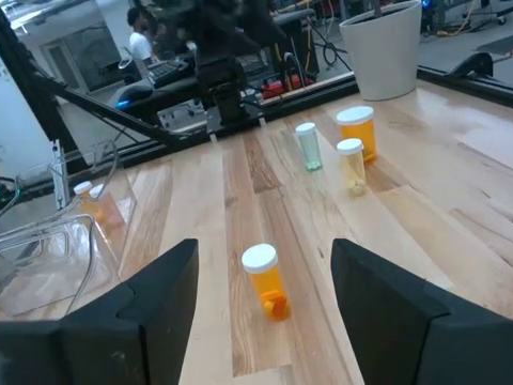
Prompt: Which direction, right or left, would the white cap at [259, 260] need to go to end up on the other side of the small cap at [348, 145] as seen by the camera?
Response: right

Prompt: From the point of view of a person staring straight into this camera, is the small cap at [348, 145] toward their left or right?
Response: left

